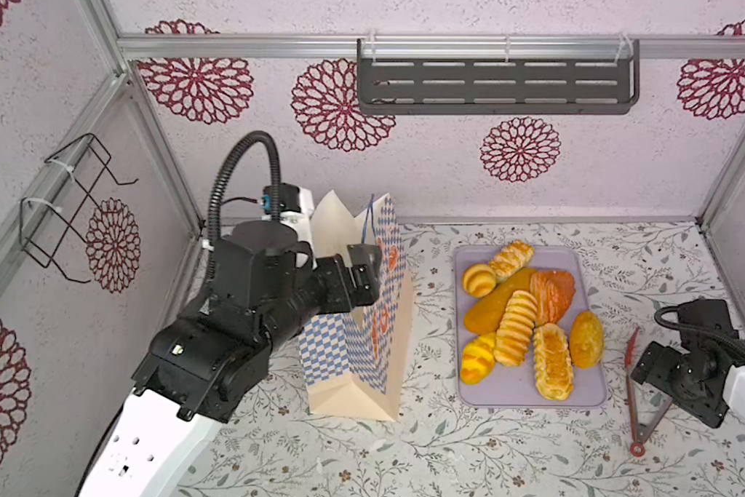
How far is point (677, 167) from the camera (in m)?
1.174
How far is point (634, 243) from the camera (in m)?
1.204
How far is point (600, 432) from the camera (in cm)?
92.3
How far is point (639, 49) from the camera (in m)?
0.923
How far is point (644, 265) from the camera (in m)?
1.162
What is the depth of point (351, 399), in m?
0.921
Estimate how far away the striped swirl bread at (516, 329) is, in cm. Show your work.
Edge pixels: (505, 367), (527, 291)
True size ≈ 14.5 cm
Apparent size = √((527 - 505)² + (367 - 291)²) = 79 px
Focal length ≈ 540 px
Distance from the camera = focal length · true size / apparent size = 540 · 14.5 / 79 = 99.1 cm
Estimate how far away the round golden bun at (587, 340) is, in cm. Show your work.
Edge pixels: (587, 311), (587, 369)
True size ≈ 10.8 cm
Apparent size = 369 - 311 = 58 px
Distance from the camera = focal length · true size / apparent size = 540 · 10.8 / 58 = 100.6 cm
